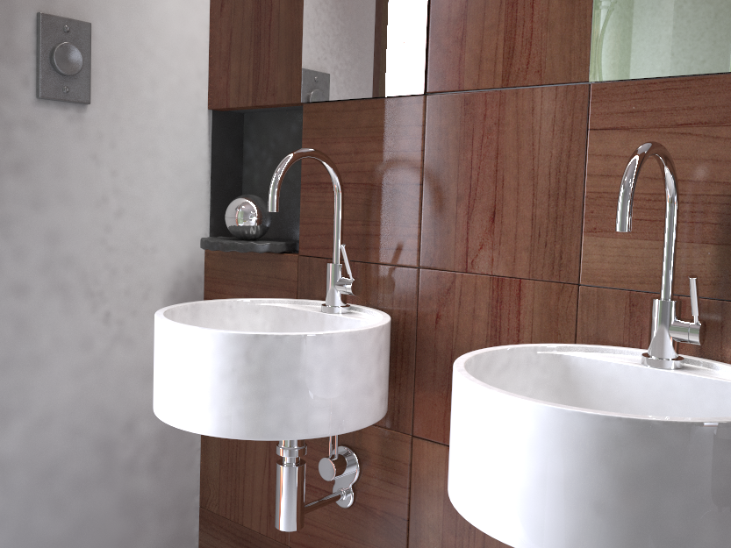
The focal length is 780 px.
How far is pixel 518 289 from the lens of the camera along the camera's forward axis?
51.5 inches

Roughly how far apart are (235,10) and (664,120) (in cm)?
101

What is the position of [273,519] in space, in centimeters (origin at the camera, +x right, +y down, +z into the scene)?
(-20, 54, 173)

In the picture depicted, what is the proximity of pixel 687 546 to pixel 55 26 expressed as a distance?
4.57 ft

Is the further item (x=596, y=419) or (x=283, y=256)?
(x=283, y=256)

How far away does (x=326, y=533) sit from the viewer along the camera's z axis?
64.1 inches

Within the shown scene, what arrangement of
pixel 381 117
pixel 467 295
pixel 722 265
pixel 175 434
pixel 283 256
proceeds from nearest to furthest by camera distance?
pixel 722 265, pixel 467 295, pixel 381 117, pixel 283 256, pixel 175 434

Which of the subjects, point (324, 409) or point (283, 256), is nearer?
point (324, 409)

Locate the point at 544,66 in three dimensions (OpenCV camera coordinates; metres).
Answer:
(0.29, -0.34, 1.25)

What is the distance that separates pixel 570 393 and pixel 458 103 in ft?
1.76

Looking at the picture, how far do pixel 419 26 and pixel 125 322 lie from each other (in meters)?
0.88

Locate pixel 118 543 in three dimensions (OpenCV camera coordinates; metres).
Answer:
(-0.55, 0.59, 1.74)

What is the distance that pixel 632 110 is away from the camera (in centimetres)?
116

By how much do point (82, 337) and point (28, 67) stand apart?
549 millimetres

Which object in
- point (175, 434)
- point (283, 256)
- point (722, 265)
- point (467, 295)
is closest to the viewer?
point (722, 265)

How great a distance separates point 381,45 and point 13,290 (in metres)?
0.85

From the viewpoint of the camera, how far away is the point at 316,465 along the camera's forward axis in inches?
64.4

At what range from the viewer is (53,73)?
4.96ft

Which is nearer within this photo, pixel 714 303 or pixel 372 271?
pixel 714 303

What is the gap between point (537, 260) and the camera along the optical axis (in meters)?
1.28

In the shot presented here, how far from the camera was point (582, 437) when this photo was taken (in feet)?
2.65

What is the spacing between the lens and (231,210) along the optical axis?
1.68 m

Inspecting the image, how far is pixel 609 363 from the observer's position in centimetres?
113
